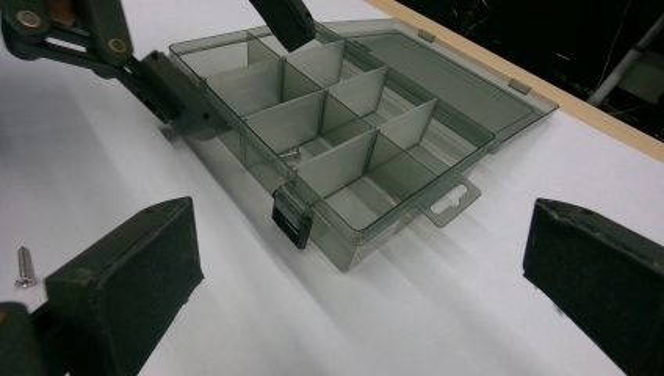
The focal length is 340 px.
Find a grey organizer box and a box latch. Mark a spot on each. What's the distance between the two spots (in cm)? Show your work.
Grey organizer box: at (370, 88), depth ≈ 26.1 cm
Box latch: at (292, 213), depth ≈ 17.4 cm
Gap in the image plane ≈ 10.2 cm
Depth gap = 26.1 − 17.4 = 8.7 cm
Distance = √(gap in the image plane² + depth gap²) = √(10.2² + 8.7²) = 13.4 cm
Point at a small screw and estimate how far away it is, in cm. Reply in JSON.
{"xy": [25, 281], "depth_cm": 15.8}
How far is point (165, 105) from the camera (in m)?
0.169
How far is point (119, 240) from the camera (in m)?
0.064
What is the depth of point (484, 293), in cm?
18.8
